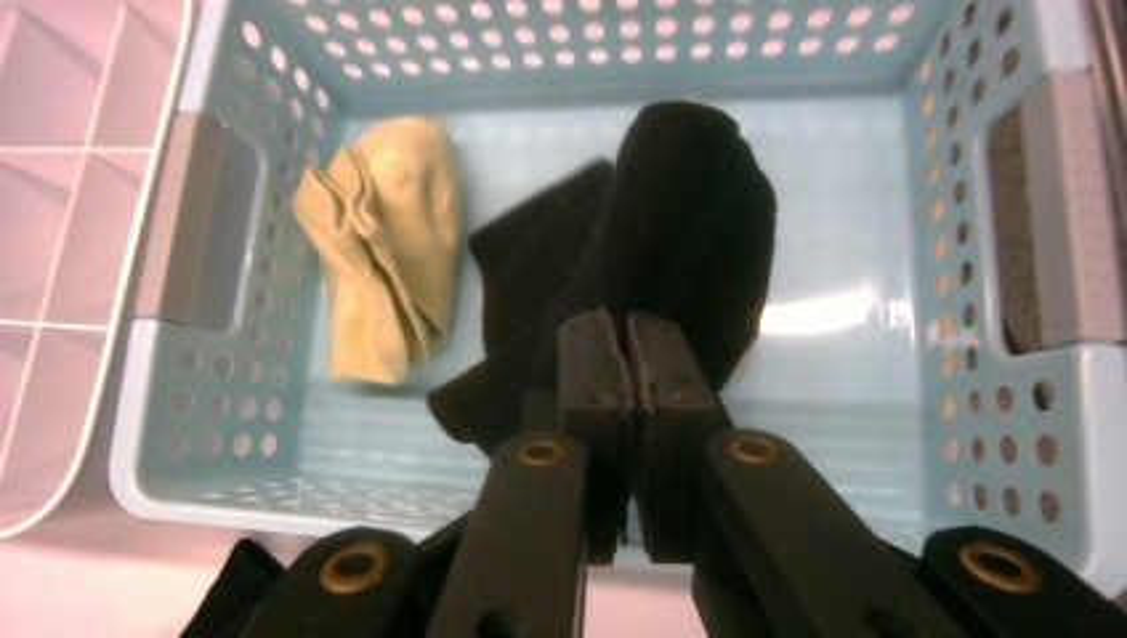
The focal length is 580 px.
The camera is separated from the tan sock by 214 millimeters.
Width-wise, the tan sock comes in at 58 millimeters.
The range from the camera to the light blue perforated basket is 244 millimeters.
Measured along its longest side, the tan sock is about 101 millimeters.
